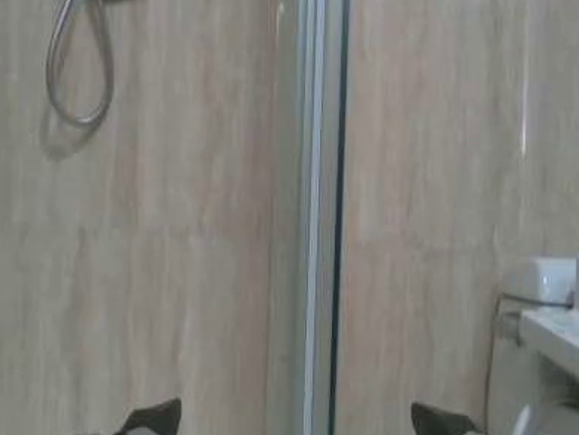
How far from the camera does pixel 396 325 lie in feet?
3.190

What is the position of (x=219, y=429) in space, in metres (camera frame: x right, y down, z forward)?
(-0.136, 0.306, 0.913)

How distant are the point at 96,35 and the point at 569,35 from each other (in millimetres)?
963

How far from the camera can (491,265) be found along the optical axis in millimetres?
1002

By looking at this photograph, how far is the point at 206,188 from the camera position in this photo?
0.945 meters

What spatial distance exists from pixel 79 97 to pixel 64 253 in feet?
0.745

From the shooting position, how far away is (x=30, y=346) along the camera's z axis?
88.7cm

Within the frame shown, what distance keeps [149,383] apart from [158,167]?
312 mm

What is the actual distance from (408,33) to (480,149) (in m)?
0.230

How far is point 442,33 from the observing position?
102.1cm

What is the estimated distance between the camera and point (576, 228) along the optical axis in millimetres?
1027

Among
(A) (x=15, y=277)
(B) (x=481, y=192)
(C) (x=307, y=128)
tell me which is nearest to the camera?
(C) (x=307, y=128)

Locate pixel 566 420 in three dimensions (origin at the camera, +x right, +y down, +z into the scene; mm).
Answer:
(420, 232, 739)

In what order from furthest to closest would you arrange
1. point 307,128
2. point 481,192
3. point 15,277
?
point 481,192 > point 15,277 > point 307,128

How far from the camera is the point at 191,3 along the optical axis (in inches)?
38.09

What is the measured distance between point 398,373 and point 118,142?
2.118ft

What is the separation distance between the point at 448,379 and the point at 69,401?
0.742m

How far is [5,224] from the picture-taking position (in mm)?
896

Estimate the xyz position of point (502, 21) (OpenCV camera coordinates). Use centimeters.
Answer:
(43.7, -30.1, 103.5)

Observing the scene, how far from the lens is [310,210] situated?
1.784 feet

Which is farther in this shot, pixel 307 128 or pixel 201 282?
pixel 201 282

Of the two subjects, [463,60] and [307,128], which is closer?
[307,128]

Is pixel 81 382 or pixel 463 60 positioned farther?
pixel 463 60
